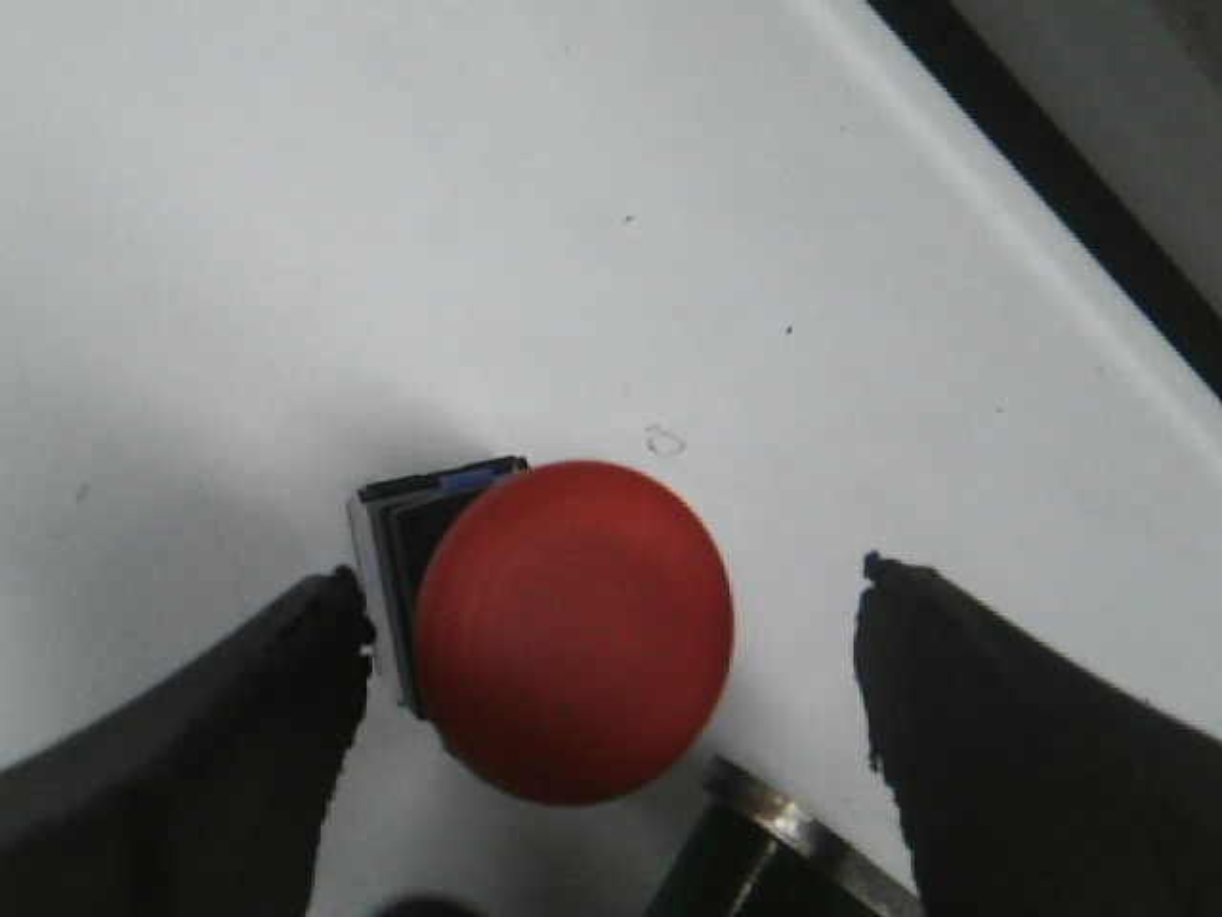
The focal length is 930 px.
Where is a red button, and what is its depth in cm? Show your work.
Location: (575, 616)
Edge pixels: (573, 463), (573, 803)
Size in the image = 803 - 463 = 340 px
Real size ≈ 3.8 cm
Depth = focal length * real size / size in the image = 930 * 3.8 / 340 = 10.4 cm
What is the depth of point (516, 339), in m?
0.18
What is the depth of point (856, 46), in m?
0.22
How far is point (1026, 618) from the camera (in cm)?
23.2
